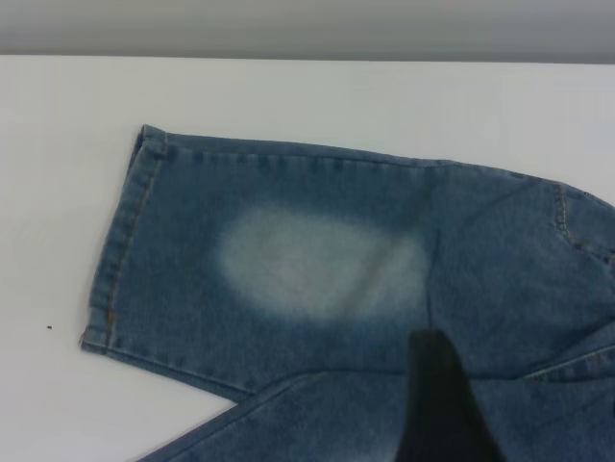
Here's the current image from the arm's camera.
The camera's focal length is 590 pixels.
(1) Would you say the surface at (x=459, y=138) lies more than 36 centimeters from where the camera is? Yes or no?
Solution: yes
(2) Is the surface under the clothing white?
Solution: Yes, it's white.
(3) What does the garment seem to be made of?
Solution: It seems to be made of denim.
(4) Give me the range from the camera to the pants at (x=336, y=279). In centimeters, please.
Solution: 40.1 centimeters
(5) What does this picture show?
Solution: A pair of blue jeans with a faded patch lies on a white surface, with a dark blurry shape in front near the bottom.
